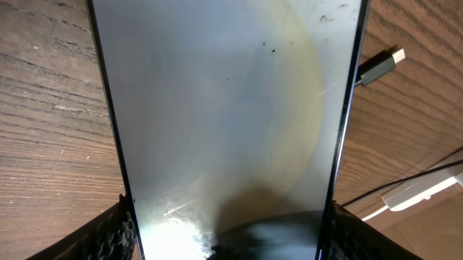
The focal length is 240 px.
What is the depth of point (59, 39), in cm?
8.5
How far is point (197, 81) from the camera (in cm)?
6.7
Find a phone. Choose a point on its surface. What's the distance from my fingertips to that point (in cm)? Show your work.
Where the fingertips would meet: pixel (229, 213), depth ~ 9.5 cm
Phone: pixel (228, 71), depth ~ 6.6 cm
Ahead = object depth - fingertip depth = 6.6 - 9.5 = -2.9 cm
Right of the fingertips ~ 0.0 cm
Down from the fingertips ~ -5.0 cm
Total distance = sqrt(ahead**2 + right**2 + down**2) = sqrt((-2.9)**2 + 0.0**2 + (-5.0)**2) = 5.8 cm
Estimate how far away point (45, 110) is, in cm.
10.4
